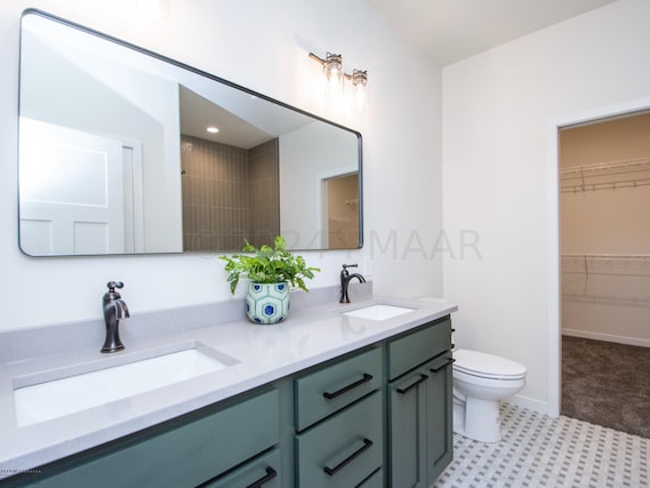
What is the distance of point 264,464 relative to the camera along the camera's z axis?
0.81 metres

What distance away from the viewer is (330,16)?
5.97 ft

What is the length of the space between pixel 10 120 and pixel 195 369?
86cm

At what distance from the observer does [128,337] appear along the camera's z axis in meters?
1.09

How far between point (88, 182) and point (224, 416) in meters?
0.83

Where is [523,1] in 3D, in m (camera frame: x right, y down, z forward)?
(1.20, -1.45, 1.97)

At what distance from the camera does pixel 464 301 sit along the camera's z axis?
2.65 meters

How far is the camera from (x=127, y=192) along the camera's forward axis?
1.14 m

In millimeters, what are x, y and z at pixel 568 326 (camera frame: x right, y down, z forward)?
(2851, 962, 3826)

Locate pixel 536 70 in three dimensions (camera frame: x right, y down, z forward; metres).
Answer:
(1.48, -1.21, 2.29)

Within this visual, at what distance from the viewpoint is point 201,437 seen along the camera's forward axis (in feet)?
2.31

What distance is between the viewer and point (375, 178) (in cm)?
211

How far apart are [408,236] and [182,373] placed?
171cm

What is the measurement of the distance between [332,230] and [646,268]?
3.59 meters

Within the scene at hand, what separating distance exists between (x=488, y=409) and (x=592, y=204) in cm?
296

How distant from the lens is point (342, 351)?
3.36 ft

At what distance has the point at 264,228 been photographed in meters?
1.55

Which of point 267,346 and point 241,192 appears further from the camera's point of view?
point 241,192

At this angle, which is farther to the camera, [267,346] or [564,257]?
[564,257]

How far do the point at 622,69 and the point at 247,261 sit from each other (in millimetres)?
2482

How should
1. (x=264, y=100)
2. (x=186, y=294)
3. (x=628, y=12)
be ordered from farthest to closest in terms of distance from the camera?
(x=628, y=12) → (x=264, y=100) → (x=186, y=294)

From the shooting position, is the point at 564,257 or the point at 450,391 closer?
the point at 450,391

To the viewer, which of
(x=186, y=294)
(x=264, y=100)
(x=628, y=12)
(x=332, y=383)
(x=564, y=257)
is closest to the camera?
(x=332, y=383)
